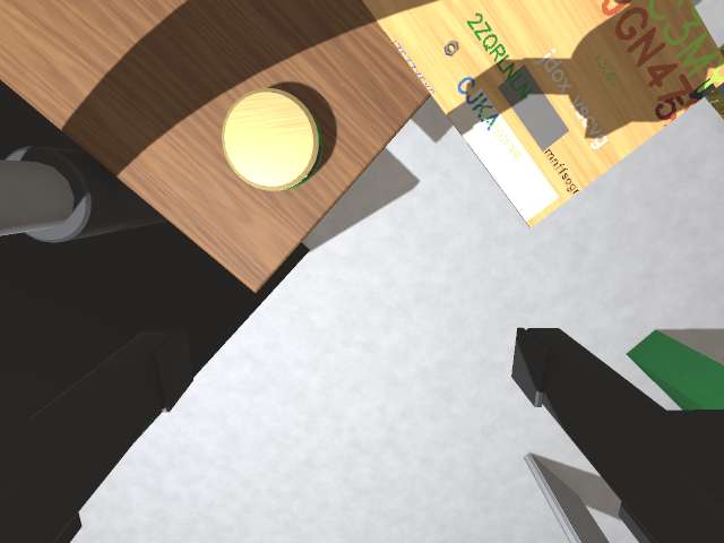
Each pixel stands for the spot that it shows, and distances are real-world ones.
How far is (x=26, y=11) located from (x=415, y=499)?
174.9 cm

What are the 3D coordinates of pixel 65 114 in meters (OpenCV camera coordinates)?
(-0.282, -0.149, 0.354)

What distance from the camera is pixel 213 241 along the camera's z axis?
379mm

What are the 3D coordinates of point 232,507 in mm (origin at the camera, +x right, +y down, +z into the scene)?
(-544, 991, 1563)

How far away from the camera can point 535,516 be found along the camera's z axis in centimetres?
152.8

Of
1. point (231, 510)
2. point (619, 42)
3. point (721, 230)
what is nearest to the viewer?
point (619, 42)

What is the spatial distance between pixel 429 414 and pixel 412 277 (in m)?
0.550

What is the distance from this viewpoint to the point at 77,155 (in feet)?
1.185

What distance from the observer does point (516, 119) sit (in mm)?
340

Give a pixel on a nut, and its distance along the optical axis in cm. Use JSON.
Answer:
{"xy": [453, 44], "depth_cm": 32.4}

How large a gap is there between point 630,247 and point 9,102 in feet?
5.386

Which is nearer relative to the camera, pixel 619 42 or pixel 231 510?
pixel 619 42

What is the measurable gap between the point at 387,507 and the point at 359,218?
1193 millimetres

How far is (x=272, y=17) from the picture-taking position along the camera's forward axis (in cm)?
32.9

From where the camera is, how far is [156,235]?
2.101ft

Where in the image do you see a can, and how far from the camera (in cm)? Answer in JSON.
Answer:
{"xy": [272, 139], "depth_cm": 32.0}

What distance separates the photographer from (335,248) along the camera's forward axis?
128.9 centimetres

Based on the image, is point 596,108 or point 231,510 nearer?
point 596,108

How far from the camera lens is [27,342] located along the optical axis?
1.118 feet
